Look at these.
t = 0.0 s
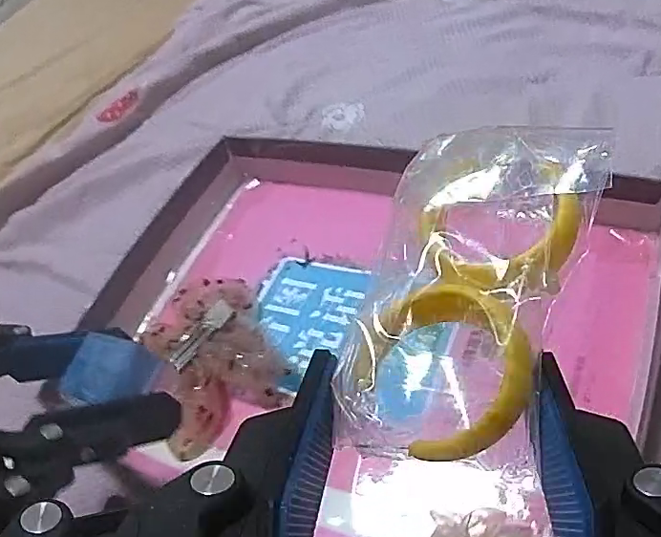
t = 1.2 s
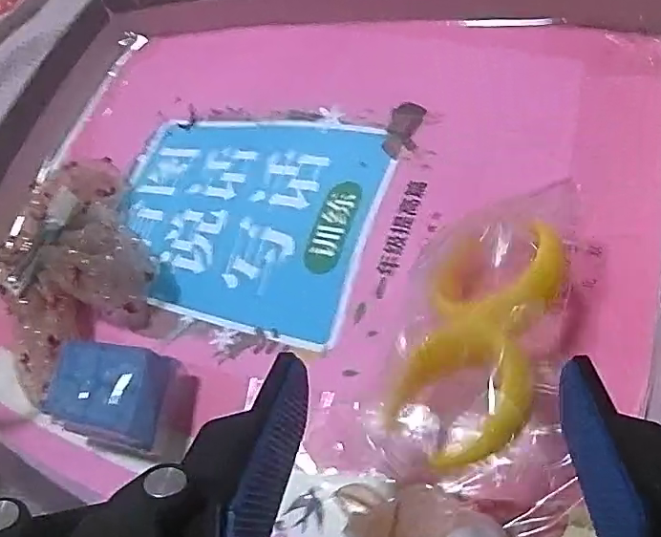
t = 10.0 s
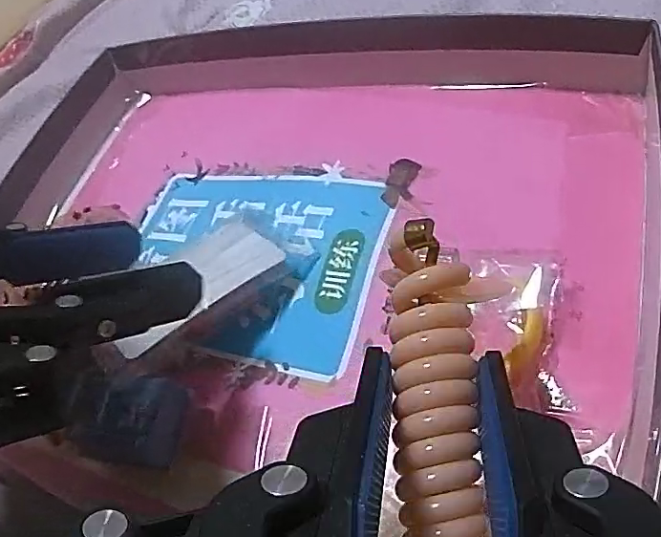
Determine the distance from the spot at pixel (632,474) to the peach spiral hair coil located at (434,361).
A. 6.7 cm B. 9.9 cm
A
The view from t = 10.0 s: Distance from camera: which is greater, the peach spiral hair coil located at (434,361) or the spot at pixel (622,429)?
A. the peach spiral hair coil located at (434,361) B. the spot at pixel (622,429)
B
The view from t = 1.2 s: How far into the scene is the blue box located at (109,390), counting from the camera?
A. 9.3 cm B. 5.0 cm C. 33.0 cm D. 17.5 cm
D
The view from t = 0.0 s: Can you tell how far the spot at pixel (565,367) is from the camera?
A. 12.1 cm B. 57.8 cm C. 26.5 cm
C
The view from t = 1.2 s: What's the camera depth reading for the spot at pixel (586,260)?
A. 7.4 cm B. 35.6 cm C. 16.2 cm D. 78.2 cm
C
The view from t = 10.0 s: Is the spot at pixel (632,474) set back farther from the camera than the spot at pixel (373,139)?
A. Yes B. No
B
